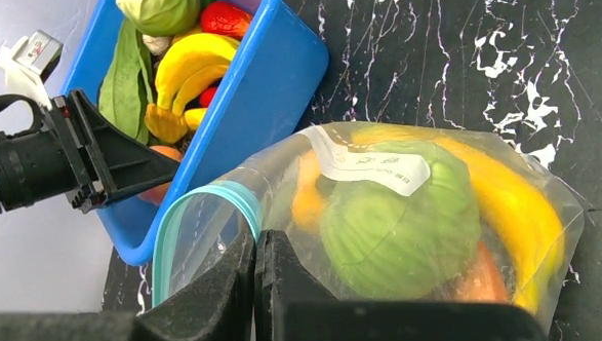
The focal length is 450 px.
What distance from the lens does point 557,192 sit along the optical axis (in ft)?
0.979

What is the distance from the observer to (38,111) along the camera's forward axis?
37.4 centimetres

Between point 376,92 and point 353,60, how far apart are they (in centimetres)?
5.2

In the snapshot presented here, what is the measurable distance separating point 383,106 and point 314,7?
0.170 metres

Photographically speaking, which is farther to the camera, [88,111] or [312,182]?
[88,111]

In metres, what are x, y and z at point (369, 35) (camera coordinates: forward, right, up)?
(0.455, 0.069, 0.135)

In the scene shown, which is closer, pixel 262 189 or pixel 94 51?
pixel 262 189

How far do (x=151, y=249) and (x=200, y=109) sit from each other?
0.219 meters

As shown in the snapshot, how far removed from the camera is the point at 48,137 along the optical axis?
36.1 centimetres

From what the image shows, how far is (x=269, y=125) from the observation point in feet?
1.455

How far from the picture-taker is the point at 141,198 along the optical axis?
0.519 metres

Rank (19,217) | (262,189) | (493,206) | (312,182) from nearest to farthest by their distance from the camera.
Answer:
(262,189) < (312,182) < (493,206) < (19,217)

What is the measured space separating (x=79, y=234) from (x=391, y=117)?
548 millimetres

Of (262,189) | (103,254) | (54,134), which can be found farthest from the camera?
(103,254)

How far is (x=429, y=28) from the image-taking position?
41.2cm

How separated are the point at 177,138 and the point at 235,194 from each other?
1.371 feet

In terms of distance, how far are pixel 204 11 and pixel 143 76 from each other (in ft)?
0.381

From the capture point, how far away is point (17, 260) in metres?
0.634

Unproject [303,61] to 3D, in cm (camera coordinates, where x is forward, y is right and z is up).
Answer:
(44.0, 0.2, 10.7)

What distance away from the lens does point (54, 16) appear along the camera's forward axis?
0.672 meters

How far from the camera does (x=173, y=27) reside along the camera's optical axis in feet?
1.779

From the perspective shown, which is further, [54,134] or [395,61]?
[395,61]

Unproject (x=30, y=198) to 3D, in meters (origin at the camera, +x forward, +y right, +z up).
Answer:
(0.353, -0.222, -0.023)
